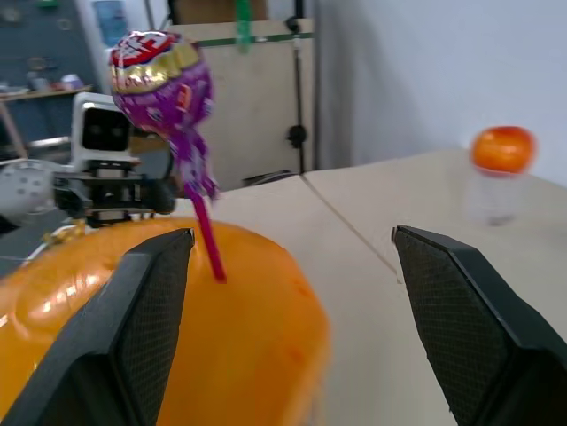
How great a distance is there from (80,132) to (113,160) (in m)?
0.03

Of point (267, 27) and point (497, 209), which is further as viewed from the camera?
point (267, 27)

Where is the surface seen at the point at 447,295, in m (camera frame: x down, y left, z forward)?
(0.018, -0.036, 0.073)

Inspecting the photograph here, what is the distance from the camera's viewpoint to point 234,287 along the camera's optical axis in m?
0.14

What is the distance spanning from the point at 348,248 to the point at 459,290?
16.07 inches

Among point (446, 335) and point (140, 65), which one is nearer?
point (446, 335)

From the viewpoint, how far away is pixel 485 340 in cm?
6.3

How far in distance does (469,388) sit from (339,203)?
0.53 m

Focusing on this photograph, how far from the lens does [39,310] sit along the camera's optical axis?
0.13 m

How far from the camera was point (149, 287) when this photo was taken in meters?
0.07

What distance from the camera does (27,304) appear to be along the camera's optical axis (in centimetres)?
13.4

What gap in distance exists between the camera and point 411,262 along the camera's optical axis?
9.4cm

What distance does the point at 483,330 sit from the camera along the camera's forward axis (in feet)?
0.21

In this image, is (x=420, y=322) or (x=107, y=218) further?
(x=107, y=218)

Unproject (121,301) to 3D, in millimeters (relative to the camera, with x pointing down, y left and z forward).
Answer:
(16, 29, 64)

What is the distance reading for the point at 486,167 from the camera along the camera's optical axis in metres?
0.47

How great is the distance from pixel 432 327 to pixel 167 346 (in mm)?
60

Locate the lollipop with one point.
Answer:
(164, 74)
